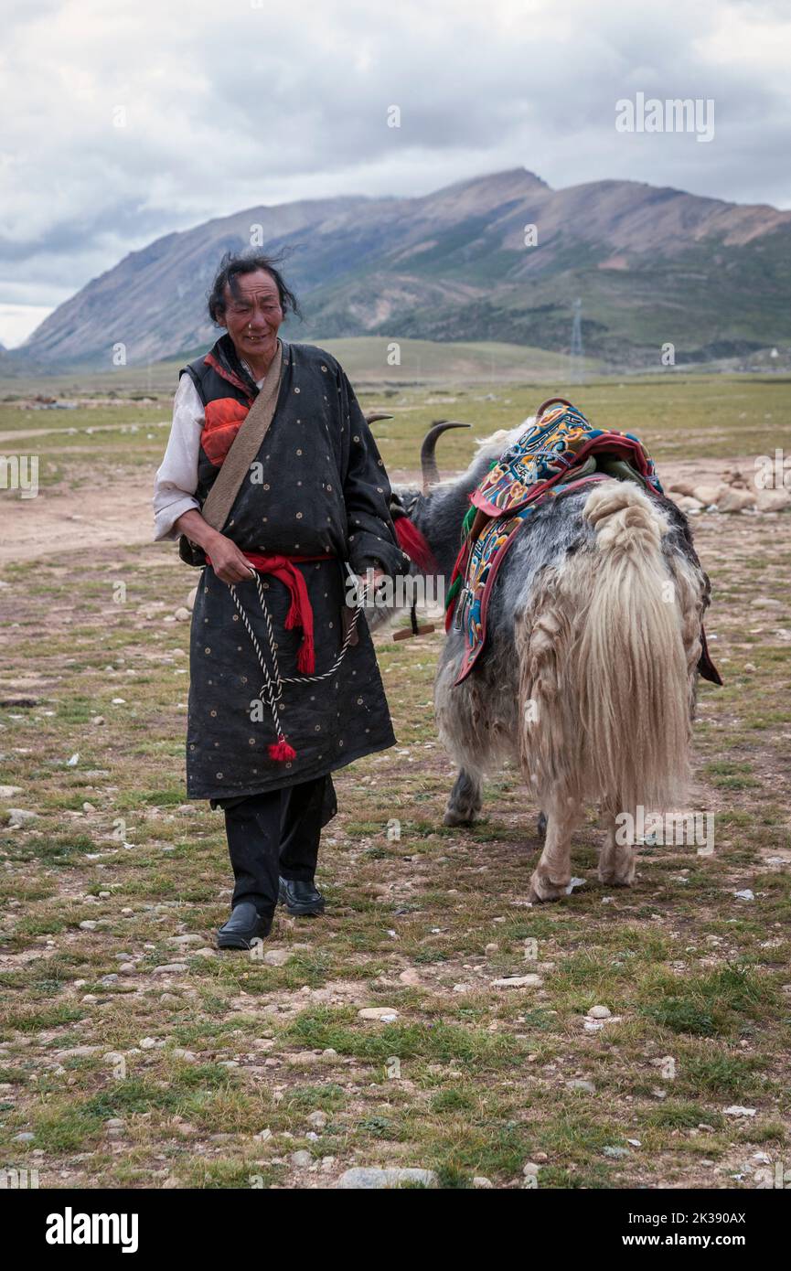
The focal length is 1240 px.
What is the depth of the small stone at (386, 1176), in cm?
244.1
